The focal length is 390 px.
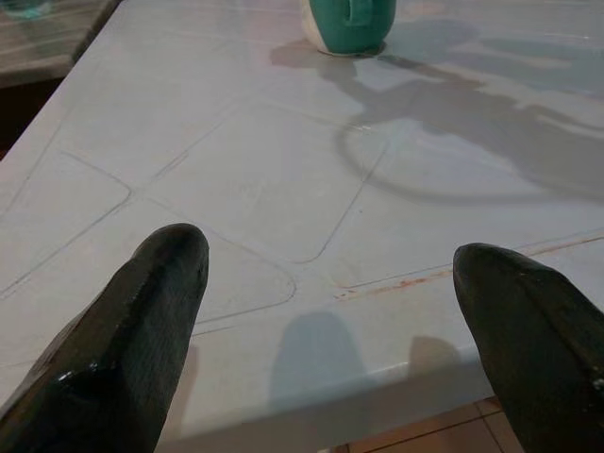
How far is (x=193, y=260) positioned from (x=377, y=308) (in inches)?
2.75

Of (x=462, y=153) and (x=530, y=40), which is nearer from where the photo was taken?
(x=462, y=153)

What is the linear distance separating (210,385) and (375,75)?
24.8 centimetres

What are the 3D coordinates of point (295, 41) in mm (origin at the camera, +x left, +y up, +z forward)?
(9, 177, 371)

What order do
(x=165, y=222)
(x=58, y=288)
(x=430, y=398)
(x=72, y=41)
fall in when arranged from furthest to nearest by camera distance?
(x=72, y=41)
(x=165, y=222)
(x=58, y=288)
(x=430, y=398)

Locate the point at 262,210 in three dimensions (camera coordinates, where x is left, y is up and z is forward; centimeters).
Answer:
(2.0, 0.6, 17.9)

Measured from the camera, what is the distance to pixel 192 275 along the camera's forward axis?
0.090m

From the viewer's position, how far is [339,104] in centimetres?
25.6

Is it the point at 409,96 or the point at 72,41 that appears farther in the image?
the point at 72,41

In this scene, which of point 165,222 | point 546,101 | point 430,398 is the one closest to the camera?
point 430,398

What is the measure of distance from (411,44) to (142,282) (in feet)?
1.083

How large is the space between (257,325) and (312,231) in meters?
0.050

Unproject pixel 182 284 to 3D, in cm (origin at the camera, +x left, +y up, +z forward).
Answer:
(2.7, -1.3, 8.3)

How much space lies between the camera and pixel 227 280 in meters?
0.149

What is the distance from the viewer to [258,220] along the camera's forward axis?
0.572ft

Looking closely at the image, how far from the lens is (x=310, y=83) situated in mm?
289

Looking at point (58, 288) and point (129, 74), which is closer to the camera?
point (58, 288)

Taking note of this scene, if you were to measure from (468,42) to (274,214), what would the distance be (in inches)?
10.09

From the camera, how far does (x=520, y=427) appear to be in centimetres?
7.2

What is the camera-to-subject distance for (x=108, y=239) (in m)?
0.175

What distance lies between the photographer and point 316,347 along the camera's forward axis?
0.408 ft

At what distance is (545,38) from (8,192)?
403mm

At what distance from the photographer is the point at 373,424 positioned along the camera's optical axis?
0.119 meters
